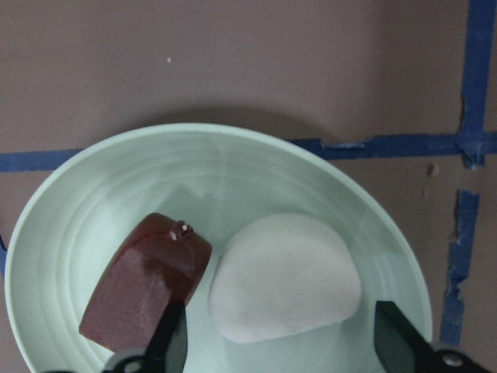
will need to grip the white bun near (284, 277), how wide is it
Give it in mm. ~69 millimetres
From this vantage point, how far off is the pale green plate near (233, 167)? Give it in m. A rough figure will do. ~0.16 metres
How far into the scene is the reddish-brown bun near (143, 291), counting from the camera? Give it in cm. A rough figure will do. ~14 centimetres
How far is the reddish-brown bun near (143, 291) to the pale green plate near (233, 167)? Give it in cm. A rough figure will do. ~6 centimetres
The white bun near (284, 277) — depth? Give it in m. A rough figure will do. ~0.17 metres
